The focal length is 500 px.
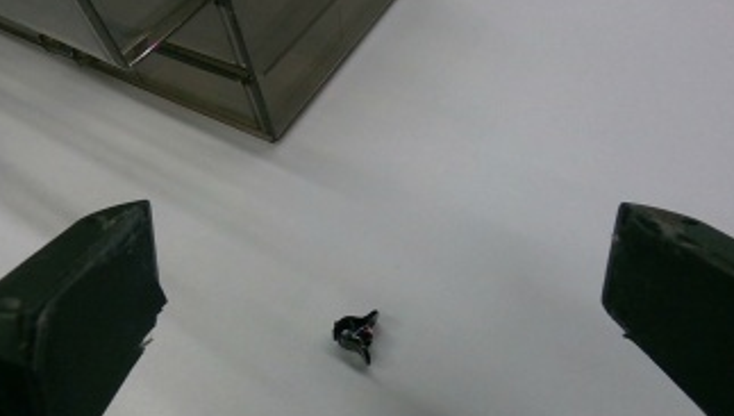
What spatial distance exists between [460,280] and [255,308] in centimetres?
6.9

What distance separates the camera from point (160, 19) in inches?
5.39

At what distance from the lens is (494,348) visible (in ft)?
0.504

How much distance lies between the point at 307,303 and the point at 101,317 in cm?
10.2

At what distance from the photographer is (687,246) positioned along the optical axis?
75 millimetres

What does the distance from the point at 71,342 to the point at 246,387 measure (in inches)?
3.93

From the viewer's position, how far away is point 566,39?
22.5cm

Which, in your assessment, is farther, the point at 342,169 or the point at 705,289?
the point at 342,169

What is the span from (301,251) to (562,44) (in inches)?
5.90

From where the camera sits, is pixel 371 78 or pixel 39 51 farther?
pixel 39 51

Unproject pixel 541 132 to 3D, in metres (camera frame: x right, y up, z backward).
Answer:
(0.068, 0.030, -0.198)

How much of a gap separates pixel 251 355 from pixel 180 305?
0.106ft

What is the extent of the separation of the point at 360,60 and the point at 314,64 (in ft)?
0.101

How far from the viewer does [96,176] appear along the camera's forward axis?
0.203 meters

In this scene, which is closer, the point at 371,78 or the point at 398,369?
the point at 398,369

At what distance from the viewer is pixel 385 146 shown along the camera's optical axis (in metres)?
0.200

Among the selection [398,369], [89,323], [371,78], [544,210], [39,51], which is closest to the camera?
[89,323]

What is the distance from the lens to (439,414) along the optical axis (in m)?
0.145

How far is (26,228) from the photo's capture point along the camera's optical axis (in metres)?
0.190

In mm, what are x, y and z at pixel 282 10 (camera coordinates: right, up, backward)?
(-30, 71, -173)

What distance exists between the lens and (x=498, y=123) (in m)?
0.202

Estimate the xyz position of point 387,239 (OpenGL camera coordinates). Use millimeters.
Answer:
(7, -11, -177)

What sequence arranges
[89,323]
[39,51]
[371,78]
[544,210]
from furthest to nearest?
[39,51]
[371,78]
[544,210]
[89,323]
